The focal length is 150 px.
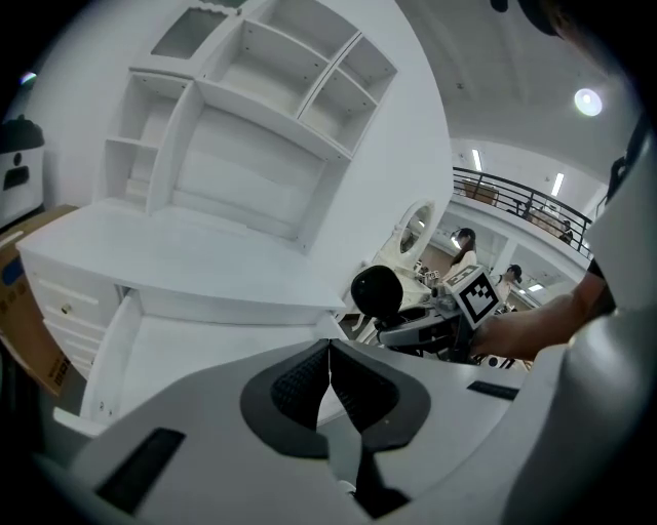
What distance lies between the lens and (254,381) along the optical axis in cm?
5.2

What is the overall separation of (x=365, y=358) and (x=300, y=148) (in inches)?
35.84

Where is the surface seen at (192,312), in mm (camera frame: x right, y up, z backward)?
(-330, -121, -301)

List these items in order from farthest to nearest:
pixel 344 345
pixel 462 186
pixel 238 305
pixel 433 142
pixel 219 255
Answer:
1. pixel 462 186
2. pixel 433 142
3. pixel 219 255
4. pixel 238 305
5. pixel 344 345

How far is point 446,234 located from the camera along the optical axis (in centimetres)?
463.2

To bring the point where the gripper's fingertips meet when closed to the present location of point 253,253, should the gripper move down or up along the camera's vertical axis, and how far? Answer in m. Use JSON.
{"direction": "up", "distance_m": 0.088}

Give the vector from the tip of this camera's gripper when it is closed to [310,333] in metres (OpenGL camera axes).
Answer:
(-0.066, -0.192, -0.397)

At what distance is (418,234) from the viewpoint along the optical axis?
1676 mm

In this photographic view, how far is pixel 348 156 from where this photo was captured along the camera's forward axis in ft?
1.982

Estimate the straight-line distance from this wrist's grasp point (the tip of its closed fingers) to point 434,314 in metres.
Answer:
0.180

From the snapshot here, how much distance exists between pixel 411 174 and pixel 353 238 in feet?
2.518

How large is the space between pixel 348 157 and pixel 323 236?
1.695 feet

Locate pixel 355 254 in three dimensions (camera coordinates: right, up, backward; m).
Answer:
(0.237, 0.069, -1.283)

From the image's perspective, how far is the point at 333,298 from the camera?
0.522m

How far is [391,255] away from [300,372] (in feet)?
5.072

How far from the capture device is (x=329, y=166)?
0.758 meters

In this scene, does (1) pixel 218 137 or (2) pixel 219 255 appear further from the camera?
(1) pixel 218 137

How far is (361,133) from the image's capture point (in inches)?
22.69

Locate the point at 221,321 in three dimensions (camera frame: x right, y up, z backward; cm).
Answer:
(-28.6, -15.8, -35.7)

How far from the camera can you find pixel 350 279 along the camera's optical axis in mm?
1418

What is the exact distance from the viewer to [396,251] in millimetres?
1494

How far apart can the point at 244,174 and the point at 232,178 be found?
6.3 centimetres

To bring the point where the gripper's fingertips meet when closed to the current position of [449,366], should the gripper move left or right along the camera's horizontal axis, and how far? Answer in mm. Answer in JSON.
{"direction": "right", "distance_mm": 48}

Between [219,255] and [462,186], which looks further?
[462,186]

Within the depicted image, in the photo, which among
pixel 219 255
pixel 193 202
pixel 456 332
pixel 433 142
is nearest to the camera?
pixel 456 332

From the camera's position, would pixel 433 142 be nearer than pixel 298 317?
No

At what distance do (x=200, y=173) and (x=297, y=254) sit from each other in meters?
0.615
